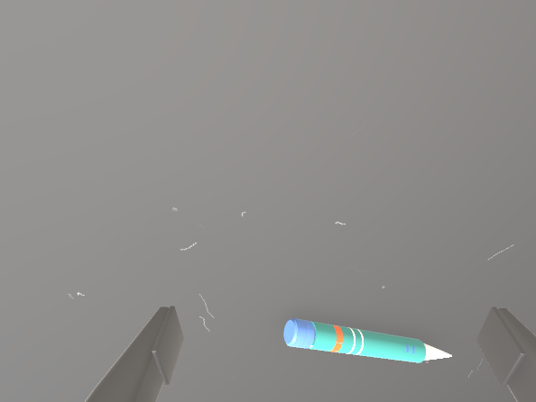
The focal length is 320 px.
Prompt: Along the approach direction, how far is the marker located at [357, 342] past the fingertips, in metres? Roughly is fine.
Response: 0.04 m

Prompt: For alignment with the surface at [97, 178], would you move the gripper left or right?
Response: left

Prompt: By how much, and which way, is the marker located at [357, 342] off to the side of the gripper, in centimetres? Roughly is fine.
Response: 2 cm to the right

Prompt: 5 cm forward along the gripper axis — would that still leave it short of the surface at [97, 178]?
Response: nope

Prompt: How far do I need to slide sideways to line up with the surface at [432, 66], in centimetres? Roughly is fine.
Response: 3 cm to the right

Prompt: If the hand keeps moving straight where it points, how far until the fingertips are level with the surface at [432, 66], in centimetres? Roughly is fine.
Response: 4 cm

